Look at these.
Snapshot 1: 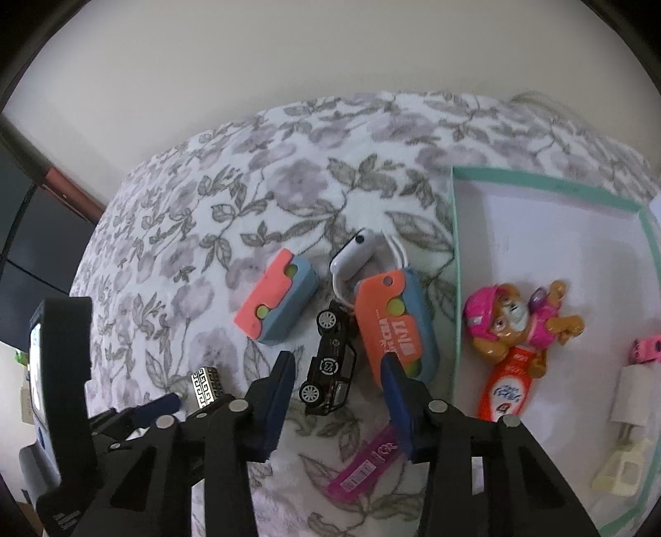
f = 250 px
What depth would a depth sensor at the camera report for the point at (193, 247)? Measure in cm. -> 26.1 cm
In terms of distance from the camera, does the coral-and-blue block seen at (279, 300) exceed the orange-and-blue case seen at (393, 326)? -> yes
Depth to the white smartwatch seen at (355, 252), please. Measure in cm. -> 16.1 cm
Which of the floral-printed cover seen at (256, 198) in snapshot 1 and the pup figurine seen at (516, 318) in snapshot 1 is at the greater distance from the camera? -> the floral-printed cover
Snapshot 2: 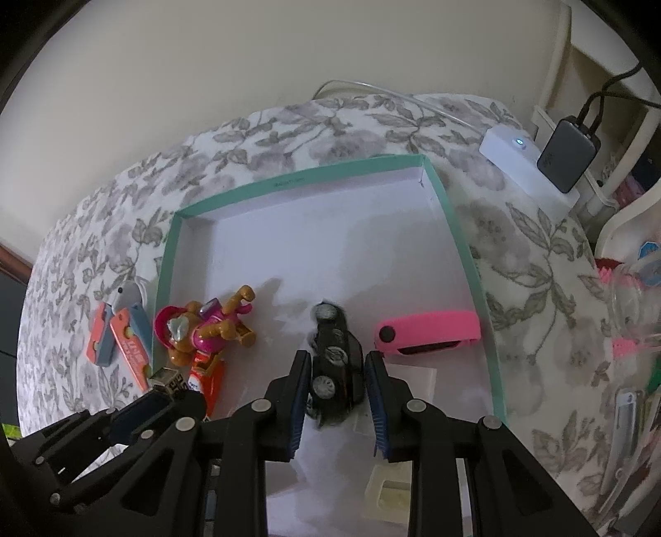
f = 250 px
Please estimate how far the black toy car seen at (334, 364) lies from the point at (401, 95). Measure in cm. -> 34.6 cm
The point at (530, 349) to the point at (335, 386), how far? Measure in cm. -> 14.9 cm
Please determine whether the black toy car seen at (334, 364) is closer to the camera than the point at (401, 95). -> yes
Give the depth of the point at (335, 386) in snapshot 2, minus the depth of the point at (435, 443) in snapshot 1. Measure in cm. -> 5.5 cm
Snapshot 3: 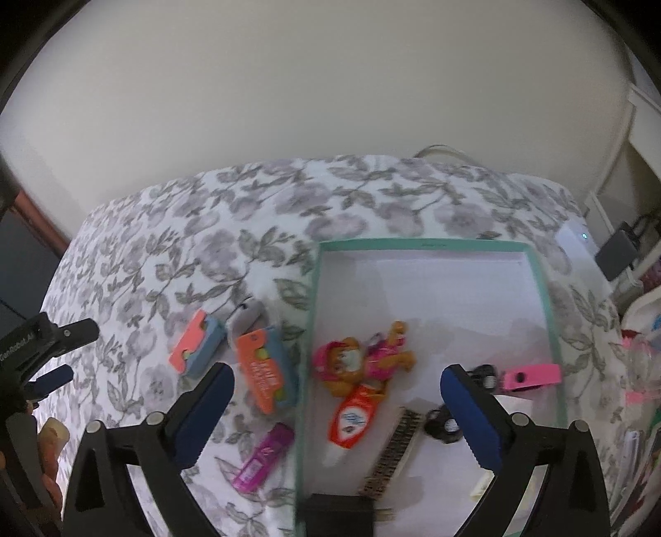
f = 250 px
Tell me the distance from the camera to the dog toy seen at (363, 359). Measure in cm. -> 18.6 cm
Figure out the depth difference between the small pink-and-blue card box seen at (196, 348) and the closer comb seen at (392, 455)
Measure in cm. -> 6.4 cm
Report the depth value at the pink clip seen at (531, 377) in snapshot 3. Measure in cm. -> 14.2 cm
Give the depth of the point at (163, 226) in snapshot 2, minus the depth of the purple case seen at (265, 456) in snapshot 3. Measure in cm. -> 5.9 cm
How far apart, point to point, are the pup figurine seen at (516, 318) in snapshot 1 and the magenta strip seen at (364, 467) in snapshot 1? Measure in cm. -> 12.4 cm
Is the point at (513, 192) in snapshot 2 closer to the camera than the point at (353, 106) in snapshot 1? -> yes
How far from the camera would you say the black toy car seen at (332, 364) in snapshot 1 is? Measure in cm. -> 14.3 cm
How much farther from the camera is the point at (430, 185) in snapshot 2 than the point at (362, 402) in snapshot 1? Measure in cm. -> 2.9 cm
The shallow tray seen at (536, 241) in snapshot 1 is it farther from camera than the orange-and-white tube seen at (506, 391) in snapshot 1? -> yes
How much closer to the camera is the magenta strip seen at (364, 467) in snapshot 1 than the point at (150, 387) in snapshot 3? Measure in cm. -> 9.9 cm
